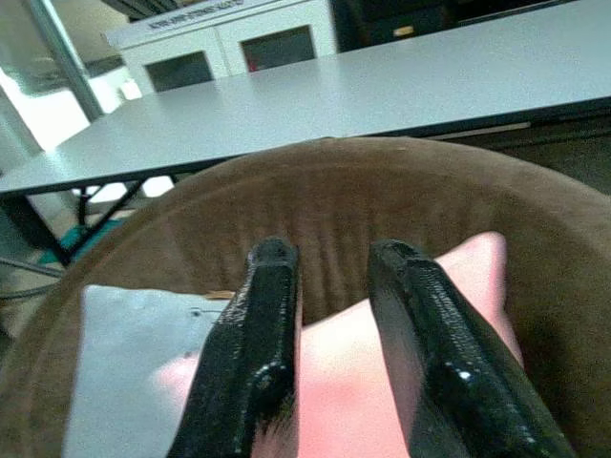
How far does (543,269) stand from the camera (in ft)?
1.36

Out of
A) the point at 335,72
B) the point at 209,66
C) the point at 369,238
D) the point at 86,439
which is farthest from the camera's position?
the point at 209,66

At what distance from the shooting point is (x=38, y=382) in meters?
0.49

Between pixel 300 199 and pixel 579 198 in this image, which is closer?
pixel 579 198

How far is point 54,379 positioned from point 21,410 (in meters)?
0.05

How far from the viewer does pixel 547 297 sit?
409mm

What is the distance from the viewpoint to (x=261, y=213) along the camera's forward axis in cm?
56.7

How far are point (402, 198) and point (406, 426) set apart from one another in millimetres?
461

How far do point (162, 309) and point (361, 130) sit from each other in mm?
417

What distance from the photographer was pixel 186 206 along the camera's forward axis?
0.59 meters

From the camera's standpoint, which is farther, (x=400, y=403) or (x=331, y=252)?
(x=331, y=252)

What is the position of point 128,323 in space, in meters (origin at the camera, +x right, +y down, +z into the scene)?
(-0.214, 0.116, 0.464)

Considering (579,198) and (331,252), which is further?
(331,252)

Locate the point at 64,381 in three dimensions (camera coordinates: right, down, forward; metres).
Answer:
(-0.306, 0.195, 0.489)

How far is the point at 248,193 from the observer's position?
57.6 centimetres

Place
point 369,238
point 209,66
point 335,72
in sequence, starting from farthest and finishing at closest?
point 209,66 > point 335,72 > point 369,238

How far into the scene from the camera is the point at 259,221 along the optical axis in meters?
0.57

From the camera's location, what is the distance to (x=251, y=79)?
1.12 meters

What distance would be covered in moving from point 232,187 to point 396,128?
279mm

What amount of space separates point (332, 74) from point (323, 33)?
0.26 m

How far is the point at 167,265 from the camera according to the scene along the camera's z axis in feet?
1.86

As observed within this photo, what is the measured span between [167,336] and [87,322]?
0.370 ft

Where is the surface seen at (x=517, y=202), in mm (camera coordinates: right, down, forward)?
(246, -28, 449)
